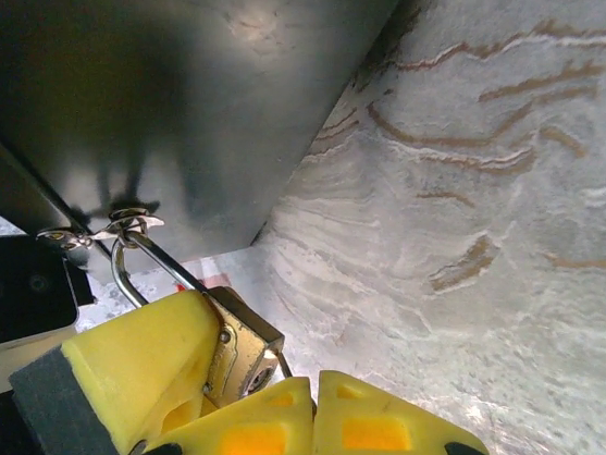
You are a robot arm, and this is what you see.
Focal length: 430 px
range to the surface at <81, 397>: 11 centimeters.
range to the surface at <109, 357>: 11 centimeters.
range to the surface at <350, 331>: 15 centimeters.
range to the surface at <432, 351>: 11 centimeters.
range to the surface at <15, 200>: 11 centimeters.
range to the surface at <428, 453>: 6 centimeters.
